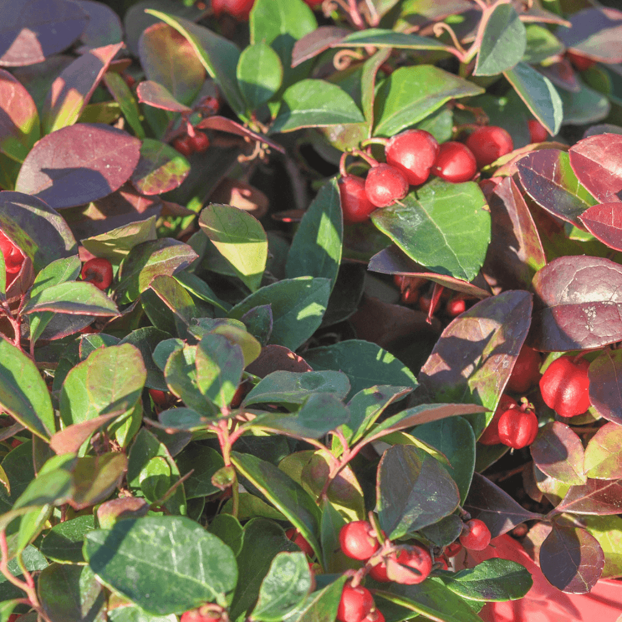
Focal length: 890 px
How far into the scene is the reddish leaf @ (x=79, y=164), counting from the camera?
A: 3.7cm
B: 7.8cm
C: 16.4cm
C
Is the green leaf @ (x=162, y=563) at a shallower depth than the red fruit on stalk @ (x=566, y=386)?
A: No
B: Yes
B
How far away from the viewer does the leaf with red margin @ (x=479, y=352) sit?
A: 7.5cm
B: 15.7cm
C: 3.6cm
B
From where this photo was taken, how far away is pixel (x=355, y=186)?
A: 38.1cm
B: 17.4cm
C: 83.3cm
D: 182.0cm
B
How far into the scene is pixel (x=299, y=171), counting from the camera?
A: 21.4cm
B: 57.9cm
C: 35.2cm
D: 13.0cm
A
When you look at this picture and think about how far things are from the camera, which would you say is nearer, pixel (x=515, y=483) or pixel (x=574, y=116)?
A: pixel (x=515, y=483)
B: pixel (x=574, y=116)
A
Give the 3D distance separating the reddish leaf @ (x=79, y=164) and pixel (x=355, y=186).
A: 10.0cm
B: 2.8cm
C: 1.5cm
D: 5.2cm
D
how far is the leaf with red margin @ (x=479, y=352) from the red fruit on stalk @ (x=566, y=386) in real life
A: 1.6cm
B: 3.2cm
A
